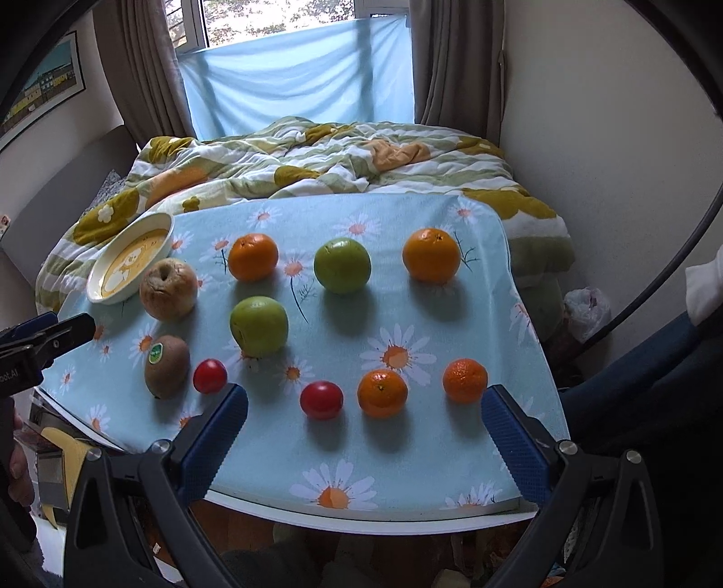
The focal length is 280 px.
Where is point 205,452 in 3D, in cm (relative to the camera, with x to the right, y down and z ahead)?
(-5.2, 4.8, 7.3)

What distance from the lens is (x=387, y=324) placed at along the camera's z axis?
10.13 inches

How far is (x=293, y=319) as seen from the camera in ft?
0.875

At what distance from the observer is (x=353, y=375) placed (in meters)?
0.229

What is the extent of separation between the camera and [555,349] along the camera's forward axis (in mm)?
618

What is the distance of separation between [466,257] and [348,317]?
0.511 feet

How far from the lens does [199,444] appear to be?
0.070 m

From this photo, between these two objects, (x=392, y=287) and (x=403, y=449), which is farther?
(x=392, y=287)

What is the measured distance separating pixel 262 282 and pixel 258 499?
0.222m

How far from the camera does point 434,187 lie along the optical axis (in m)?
0.721

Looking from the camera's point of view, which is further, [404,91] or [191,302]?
[404,91]

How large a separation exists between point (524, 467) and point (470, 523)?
0.120 meters

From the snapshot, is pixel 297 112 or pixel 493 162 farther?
pixel 297 112

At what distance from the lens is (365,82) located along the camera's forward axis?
111.4cm

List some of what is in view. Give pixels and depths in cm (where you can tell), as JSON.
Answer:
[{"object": "rumpled quilt", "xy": [316, 158], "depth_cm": 89.4}, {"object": "window", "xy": [270, 17]}, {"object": "pale blue cloth", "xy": [298, 73]}, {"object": "crumpled whitish plastic bag", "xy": [587, 308], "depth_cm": 54.4}, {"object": "table", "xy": [452, 452], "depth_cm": 18.3}]

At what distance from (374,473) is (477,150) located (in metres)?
1.086

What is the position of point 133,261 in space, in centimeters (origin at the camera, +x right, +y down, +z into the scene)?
(-38.1, -8.0, 34.2)

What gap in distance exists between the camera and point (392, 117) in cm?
128.1
